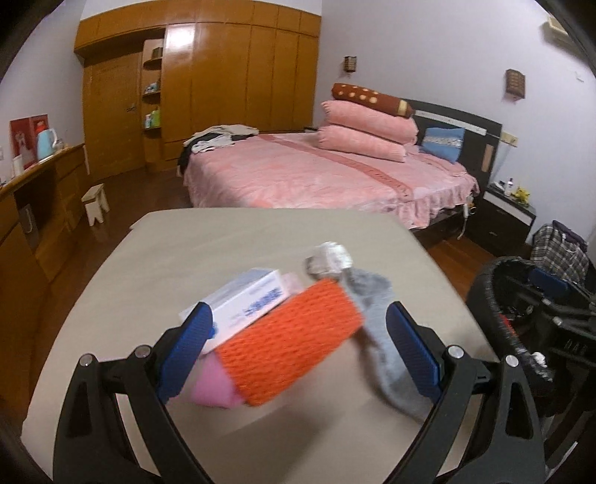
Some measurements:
- range to the spot at pixel (322, 75): 2.86 m
- distance the spot at pixel (235, 82) to the spot at pixel (493, 200): 3.22 m
- camera depth of the spot at pixel (290, 223): 0.43 m
